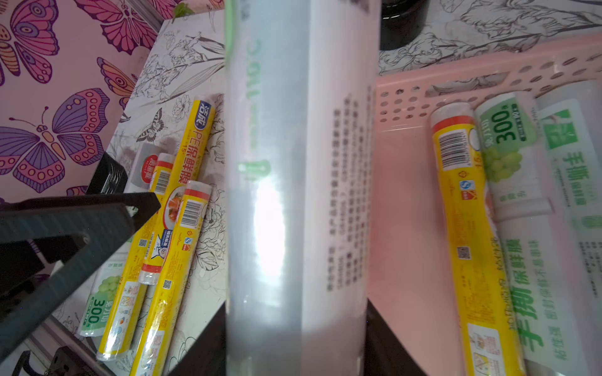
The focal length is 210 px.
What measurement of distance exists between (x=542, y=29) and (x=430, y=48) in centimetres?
11.9

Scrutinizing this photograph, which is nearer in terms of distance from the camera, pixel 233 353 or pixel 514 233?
pixel 233 353

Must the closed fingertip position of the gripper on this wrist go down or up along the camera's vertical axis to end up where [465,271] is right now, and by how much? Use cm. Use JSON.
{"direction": "down", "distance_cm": 2.4}

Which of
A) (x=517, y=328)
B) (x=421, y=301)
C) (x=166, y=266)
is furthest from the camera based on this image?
(x=166, y=266)

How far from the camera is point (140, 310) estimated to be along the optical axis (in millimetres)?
354

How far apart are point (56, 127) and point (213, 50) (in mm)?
406

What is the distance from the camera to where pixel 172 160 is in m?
0.381

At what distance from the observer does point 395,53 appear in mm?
320

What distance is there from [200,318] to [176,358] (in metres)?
0.063

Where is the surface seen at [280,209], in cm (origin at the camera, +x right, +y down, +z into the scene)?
(-0.4, 0.6, 5.6)

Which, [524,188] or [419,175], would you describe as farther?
[419,175]

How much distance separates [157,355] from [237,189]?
1.185 ft

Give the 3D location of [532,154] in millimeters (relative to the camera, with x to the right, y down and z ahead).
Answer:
(213, -25, 189)

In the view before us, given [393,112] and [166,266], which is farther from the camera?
[166,266]

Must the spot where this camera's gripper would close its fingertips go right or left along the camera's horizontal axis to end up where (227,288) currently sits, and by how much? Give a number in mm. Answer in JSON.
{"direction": "left", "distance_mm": 23}

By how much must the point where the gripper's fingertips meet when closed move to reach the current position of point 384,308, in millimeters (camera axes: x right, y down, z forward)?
(98, 78, 140)

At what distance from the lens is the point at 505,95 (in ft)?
0.689

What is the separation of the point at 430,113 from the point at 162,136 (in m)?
0.496

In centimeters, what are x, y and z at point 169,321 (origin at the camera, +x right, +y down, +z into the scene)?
(-18.0, 18.4, 30.3)

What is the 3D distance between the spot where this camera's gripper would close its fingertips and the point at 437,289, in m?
0.205

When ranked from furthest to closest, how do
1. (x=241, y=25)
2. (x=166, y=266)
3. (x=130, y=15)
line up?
(x=130, y=15) > (x=166, y=266) > (x=241, y=25)

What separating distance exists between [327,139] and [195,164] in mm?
368

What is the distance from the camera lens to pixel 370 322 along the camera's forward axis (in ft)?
0.251

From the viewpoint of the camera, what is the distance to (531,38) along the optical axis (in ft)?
0.856

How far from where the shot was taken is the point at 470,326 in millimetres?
183

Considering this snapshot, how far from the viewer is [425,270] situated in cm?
23.2

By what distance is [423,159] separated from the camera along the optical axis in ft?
0.861
